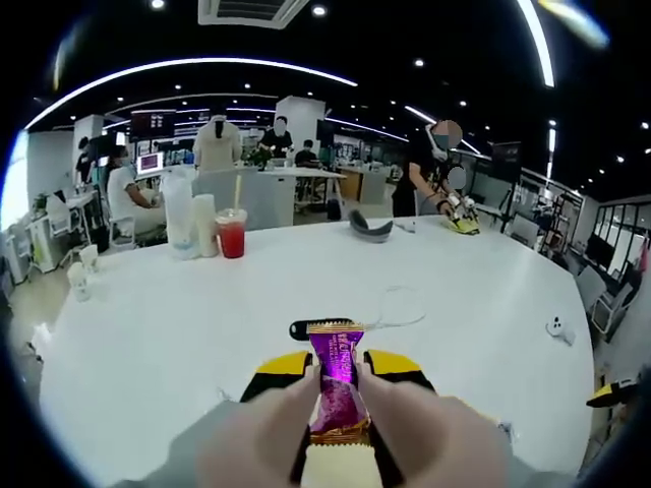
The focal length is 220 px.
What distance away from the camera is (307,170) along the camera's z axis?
322.8 cm

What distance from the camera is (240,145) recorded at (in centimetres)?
188.0

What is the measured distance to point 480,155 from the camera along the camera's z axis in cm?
446.9

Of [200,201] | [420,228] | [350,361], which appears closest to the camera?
[350,361]

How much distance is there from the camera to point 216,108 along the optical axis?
5.112 ft

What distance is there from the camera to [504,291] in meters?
0.546

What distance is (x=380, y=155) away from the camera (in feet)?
18.254

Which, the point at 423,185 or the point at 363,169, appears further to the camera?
the point at 363,169

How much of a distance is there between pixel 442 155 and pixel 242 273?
1438 mm

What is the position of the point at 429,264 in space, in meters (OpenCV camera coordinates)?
(0.323, 0.044, 0.663)

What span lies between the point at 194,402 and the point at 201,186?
1.205 metres

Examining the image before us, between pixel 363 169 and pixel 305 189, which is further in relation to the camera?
pixel 363 169

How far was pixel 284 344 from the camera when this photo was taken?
328 mm

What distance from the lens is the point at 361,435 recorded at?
0.267 feet

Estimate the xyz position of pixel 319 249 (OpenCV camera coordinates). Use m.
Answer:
(-0.040, -0.007, 0.671)

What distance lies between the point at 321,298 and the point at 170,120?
2670mm

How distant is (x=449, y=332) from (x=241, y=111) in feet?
21.476

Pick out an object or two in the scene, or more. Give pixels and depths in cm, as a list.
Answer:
- white round table [183,325]: 31.2 cm
- purple foil-wrapped candy [339,384]: 10.3 cm
